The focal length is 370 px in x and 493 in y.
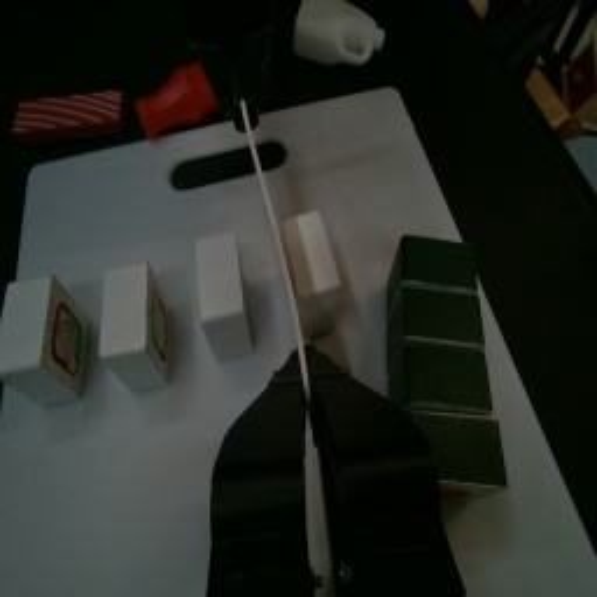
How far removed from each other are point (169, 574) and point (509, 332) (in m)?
0.19

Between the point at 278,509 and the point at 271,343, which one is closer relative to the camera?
the point at 278,509

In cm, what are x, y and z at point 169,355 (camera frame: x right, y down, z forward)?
(-6.9, 2.1, 19.2)

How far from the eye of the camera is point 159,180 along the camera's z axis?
23.5cm

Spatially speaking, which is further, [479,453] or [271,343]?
[271,343]

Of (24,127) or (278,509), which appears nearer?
(278,509)

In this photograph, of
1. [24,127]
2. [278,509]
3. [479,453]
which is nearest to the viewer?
[278,509]

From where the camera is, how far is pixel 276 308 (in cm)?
20.0

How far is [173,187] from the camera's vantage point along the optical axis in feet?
0.76

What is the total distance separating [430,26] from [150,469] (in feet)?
1.01

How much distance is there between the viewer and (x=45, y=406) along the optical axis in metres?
0.18

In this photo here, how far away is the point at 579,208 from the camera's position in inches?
8.88

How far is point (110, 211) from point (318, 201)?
0.13 meters

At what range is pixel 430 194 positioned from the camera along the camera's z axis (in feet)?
0.75

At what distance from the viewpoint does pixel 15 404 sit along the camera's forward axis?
185 millimetres

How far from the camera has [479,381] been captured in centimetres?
14.9

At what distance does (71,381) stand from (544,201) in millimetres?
282

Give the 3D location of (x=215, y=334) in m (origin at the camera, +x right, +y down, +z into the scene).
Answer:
(-0.039, 0.012, 0.170)

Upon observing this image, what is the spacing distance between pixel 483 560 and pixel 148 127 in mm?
265

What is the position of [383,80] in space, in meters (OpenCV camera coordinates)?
(0.062, -0.122, 0.267)

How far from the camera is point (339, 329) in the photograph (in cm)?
19.7

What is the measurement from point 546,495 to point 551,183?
0.486 ft

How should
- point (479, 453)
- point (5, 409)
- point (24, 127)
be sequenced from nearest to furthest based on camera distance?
point (479, 453) → point (5, 409) → point (24, 127)
